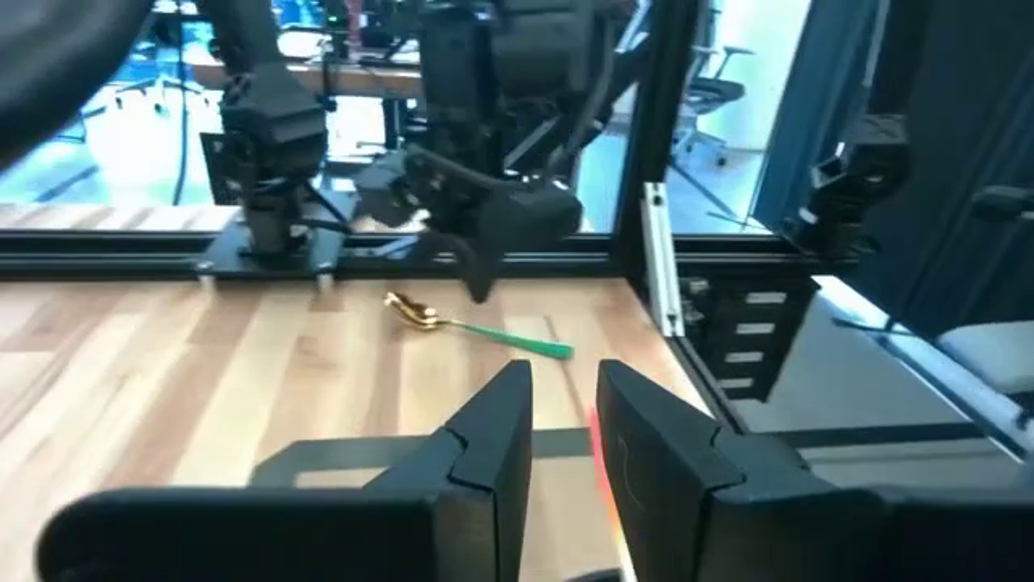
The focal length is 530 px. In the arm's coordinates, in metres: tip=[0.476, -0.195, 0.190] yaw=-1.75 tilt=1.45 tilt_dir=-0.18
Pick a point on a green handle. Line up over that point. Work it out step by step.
Green handle: pixel (477, 328)
Going straight down, the gripper lands: below the picture
Offset right in the picture ≈ -0.046 m
Offset up in the picture ≈ 0.320 m
Picture right, in the arm's axes = (cos(yaw), sin(yaw)) = (cos(-1.75), sin(-1.75)) = (-0.178, -0.984)
Picture up, in the arm's axes = (-sin(yaw), cos(yaw)) = (0.984, -0.178)
Move = offset right × picture right + offset up × picture up = -0.046 × (-0.178, -0.984) + 0.320 × (0.984, -0.178) = (0.323, -0.012) m
New position = tip + move = (0.476, -0.195) + (0.323, -0.012) = (0.799, -0.207) m
Length of the move = √(0.323² + (-0.012)²) = 0.323 m
Lined up already (within 0.02 m)? 0.323 ≥ 0.02, so no
